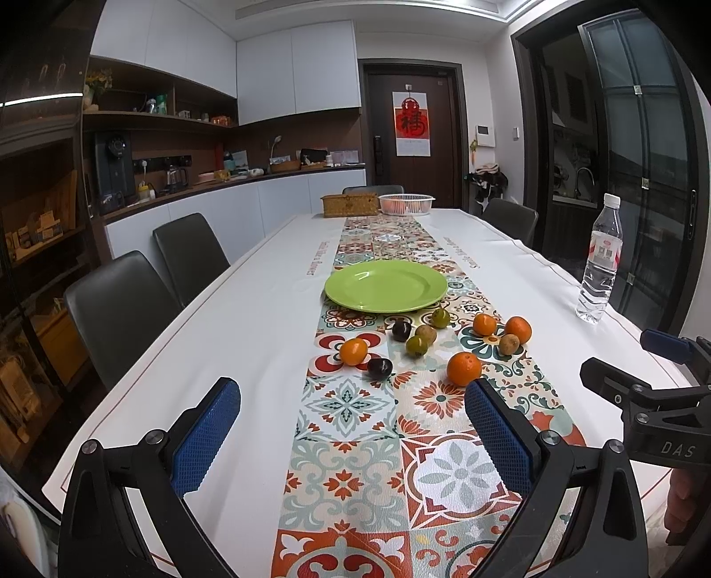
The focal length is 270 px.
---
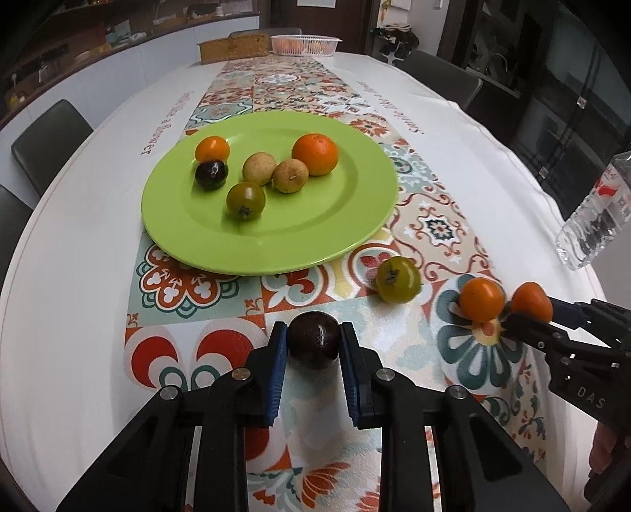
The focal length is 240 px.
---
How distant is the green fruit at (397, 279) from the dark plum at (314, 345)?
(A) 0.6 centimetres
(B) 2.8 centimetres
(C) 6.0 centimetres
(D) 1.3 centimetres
C
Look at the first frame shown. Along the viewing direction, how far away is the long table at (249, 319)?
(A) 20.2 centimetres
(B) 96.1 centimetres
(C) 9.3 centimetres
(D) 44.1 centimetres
D
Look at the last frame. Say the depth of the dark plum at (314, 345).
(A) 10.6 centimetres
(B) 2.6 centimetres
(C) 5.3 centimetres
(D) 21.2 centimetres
A
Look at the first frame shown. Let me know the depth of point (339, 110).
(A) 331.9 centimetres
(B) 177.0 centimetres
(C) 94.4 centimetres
B
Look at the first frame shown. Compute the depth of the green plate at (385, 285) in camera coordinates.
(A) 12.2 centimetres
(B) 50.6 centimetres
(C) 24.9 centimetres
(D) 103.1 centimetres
B
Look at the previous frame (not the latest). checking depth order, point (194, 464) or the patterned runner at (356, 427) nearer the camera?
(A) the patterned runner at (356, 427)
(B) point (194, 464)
B
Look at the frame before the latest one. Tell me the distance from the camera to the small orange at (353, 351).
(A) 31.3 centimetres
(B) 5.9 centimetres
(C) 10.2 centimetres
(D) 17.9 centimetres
A
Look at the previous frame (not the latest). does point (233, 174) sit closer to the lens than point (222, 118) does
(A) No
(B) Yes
A
